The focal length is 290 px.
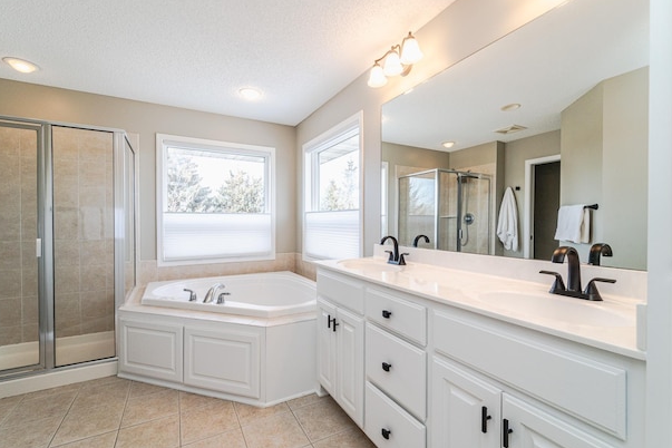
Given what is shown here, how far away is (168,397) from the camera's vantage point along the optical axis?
77.4 inches

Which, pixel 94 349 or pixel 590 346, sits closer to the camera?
pixel 590 346

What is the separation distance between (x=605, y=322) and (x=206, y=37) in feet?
7.88

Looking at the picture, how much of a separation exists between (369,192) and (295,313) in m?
1.05

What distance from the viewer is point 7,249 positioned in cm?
229

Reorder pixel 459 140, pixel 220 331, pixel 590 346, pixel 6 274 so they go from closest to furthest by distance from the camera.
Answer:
pixel 590 346 → pixel 459 140 → pixel 220 331 → pixel 6 274

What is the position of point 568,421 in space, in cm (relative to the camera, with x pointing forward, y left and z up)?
(74, -58, -49)

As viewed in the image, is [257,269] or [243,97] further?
[257,269]

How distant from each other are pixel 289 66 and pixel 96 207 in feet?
6.77

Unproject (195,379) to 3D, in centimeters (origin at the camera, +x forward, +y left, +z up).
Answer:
(200, 98, -108)

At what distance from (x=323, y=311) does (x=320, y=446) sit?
2.31 feet

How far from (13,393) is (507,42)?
3631 millimetres

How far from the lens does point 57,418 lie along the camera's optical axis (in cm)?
172

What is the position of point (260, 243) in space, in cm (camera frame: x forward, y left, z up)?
(334, 88, -23)

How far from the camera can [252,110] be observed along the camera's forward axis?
3011 millimetres

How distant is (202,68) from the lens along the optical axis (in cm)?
219

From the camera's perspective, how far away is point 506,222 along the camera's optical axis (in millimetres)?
1408

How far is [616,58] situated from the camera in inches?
41.0

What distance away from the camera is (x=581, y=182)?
1154 millimetres

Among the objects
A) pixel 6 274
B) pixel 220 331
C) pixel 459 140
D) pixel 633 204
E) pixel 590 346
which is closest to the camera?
pixel 590 346

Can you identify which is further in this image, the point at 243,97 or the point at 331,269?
the point at 243,97

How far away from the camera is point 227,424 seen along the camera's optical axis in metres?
1.71

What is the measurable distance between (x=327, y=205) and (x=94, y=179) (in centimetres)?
209
